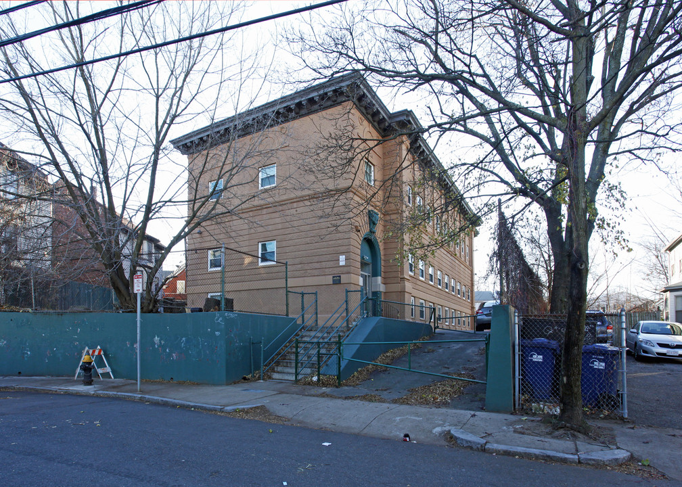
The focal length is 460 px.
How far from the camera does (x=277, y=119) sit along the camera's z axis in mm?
16125

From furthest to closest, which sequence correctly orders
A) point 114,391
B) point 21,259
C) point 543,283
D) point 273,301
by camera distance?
point 543,283 → point 273,301 → point 21,259 → point 114,391

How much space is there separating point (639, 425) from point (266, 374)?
8905 mm

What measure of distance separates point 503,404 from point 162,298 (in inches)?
523

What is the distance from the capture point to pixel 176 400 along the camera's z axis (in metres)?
9.94

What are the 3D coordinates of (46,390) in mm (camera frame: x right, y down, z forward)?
(-7652, 3822, 11883)

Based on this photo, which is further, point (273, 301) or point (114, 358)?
point (273, 301)

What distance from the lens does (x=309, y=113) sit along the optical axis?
17844mm

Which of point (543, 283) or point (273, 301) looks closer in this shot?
point (273, 301)

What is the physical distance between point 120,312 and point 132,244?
85.6 inches

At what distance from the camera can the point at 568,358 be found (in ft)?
22.7

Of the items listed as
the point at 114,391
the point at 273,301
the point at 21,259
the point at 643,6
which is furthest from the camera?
the point at 273,301

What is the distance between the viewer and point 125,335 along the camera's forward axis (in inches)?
545

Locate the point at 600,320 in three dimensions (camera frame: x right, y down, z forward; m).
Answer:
(7.80, 2.31, 13.75)

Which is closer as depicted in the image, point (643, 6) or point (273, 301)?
point (643, 6)

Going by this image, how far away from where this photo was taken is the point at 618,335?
8180 millimetres

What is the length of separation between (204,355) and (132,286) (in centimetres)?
457

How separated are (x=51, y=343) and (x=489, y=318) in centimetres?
1856

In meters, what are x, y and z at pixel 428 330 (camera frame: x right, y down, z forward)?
(3.54, 3.51, 18.47)

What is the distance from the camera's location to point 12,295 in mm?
17672

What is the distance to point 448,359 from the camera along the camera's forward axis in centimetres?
1320

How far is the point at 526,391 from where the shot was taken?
856cm

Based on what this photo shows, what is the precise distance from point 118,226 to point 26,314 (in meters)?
5.13
